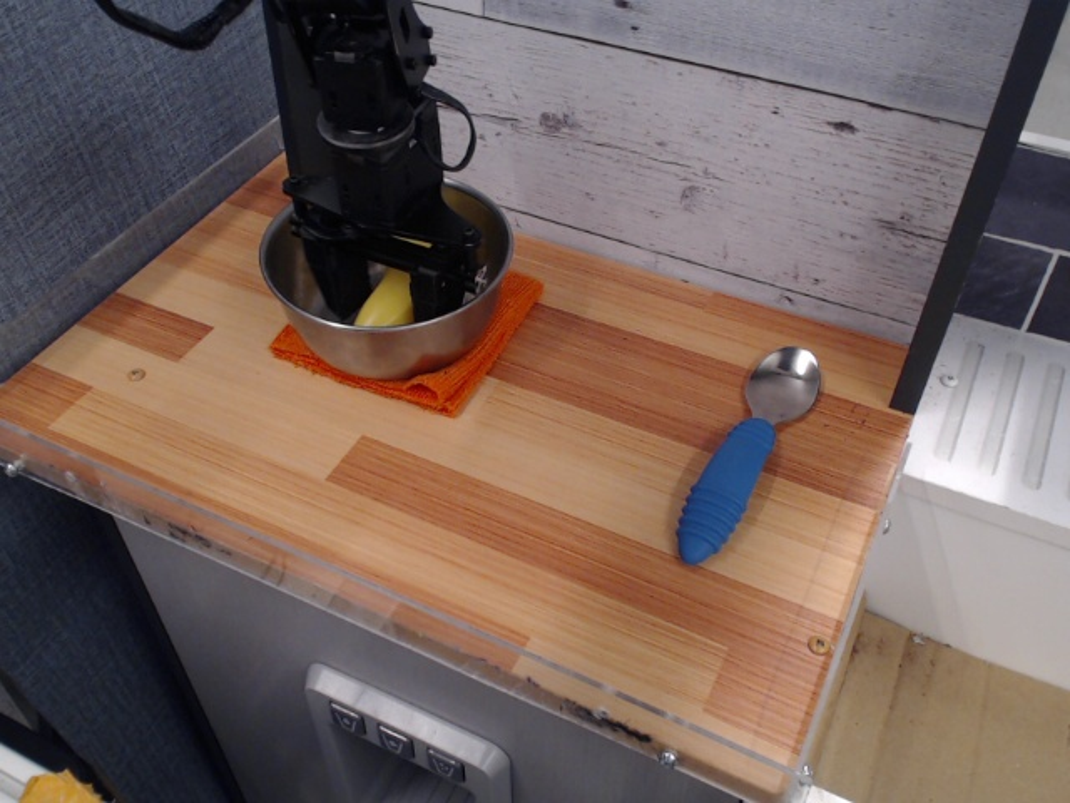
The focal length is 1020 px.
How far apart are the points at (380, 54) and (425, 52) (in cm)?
3.3
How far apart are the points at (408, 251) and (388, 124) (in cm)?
6.7
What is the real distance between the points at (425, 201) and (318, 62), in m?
0.082
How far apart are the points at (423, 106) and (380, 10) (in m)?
0.065
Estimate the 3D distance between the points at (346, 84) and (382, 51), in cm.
2.0
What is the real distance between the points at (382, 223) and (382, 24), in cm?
8.2
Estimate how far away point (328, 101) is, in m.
0.408
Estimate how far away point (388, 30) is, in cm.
40.3
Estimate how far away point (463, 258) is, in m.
0.448
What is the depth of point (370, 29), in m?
0.404
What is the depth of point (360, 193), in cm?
43.8
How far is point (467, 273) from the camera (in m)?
0.451
